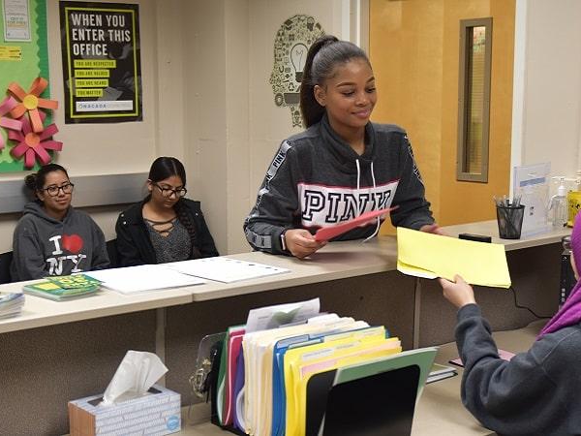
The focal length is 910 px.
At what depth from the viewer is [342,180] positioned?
255 cm

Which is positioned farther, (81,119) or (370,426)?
(81,119)

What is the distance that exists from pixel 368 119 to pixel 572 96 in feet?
3.42

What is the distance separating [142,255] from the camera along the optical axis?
435cm

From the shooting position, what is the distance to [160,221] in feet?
14.5

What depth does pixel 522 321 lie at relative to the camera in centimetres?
300

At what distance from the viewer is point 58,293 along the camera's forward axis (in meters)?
1.96

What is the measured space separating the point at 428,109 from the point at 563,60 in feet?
3.55

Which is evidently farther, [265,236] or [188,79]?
[188,79]

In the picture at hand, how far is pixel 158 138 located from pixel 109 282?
2785 millimetres

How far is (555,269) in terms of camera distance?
3.07 m

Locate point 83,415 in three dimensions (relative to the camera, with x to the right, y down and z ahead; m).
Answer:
(-0.44, 0.42, 1.93)

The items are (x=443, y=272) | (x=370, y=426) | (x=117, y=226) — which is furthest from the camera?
(x=117, y=226)

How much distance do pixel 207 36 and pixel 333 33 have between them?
82cm

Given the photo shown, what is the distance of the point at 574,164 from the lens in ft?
10.7

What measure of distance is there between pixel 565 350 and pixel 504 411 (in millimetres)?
220

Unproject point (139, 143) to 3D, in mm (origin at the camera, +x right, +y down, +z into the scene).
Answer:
(-795, -391, 4763)

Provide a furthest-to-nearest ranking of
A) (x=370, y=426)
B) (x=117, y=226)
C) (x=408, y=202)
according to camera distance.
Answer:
(x=117, y=226)
(x=408, y=202)
(x=370, y=426)

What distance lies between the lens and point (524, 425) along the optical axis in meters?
1.83

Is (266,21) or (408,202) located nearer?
(408,202)

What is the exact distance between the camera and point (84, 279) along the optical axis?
2085 millimetres

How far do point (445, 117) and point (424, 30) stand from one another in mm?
420

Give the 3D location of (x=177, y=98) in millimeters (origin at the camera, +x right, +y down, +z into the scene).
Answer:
(-608, -644, 4867)
